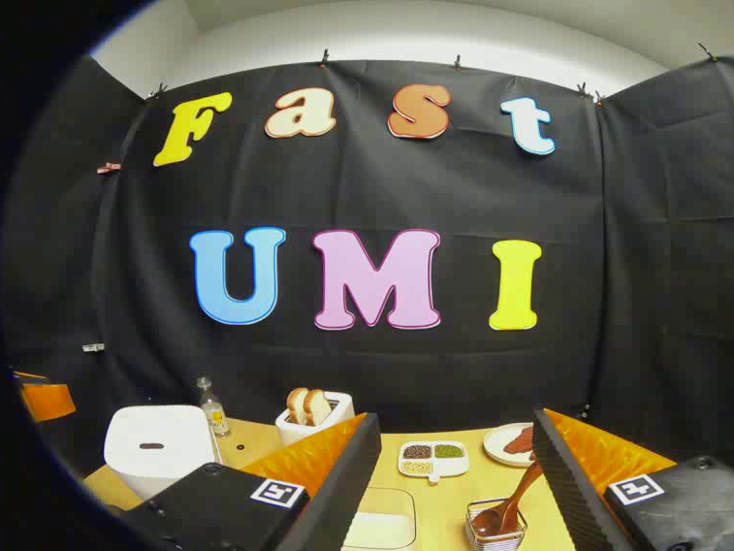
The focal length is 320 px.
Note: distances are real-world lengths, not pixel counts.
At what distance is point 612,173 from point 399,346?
106.9cm

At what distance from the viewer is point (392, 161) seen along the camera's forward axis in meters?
0.876

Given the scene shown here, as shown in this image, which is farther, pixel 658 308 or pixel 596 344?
pixel 596 344

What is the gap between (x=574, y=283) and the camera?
33.33 inches

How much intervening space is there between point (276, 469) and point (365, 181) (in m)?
0.867

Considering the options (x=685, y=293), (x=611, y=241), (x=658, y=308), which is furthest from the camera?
(x=611, y=241)

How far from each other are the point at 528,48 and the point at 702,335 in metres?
1.620

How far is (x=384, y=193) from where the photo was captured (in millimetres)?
866

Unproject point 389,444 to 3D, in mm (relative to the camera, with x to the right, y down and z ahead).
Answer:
(26, 476, 675)

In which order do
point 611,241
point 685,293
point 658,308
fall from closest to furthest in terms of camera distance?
point 685,293 → point 658,308 → point 611,241

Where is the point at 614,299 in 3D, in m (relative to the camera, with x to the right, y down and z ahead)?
(0.810, 0.092, 0.794)

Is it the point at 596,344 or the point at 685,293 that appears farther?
the point at 596,344

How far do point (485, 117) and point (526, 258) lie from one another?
1.915 feet

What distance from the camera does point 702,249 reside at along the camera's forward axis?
1.598 ft

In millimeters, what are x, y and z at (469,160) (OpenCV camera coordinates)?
(306, -419, 889)

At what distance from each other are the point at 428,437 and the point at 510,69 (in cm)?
160.5

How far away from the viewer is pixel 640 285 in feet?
2.325

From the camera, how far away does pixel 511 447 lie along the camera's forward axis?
1.854 ft

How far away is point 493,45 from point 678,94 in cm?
88.1

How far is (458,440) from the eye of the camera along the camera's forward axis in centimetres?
65.6

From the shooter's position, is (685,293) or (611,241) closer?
(685,293)

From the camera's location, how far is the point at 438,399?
0.834 metres

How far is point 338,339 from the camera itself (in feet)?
2.802
